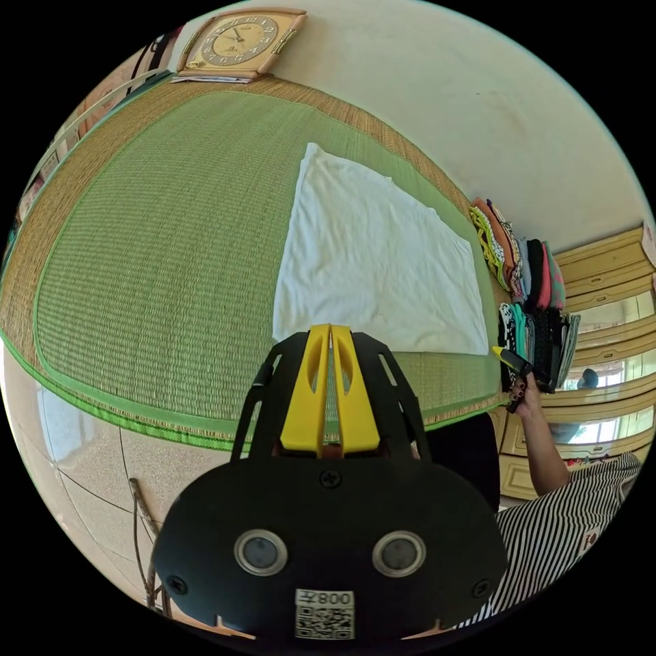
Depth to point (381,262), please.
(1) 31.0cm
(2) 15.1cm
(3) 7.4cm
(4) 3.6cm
(1) 31.0cm
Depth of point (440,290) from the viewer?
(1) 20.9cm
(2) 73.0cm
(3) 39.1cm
(3) 39.1cm
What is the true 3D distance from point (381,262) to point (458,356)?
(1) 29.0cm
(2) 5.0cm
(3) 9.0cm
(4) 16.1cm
(1) 29.0cm
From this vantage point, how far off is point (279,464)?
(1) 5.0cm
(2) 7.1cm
(1) 5.0cm
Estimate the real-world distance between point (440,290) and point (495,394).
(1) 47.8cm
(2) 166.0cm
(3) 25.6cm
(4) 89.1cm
(1) 47.8cm
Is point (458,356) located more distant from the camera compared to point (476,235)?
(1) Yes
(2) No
(2) No
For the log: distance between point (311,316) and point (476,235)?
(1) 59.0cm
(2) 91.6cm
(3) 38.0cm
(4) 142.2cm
(2) 91.6cm
